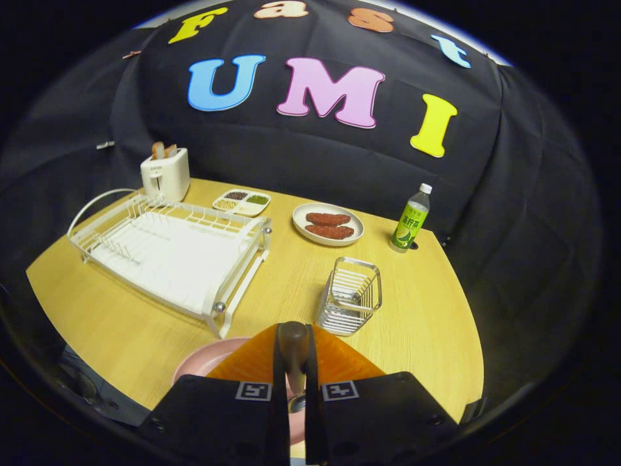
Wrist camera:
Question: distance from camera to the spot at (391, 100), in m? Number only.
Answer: 0.549

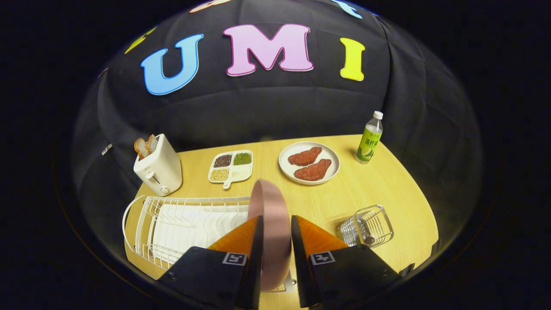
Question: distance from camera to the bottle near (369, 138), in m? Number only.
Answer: 0.368

